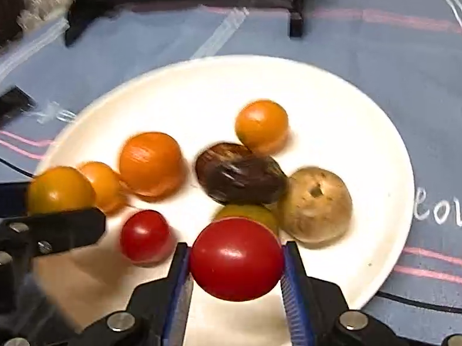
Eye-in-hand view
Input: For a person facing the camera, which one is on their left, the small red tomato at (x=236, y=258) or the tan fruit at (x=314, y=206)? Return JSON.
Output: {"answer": "the tan fruit"}
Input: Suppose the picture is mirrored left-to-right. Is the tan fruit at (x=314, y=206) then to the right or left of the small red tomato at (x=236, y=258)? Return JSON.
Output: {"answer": "left"}
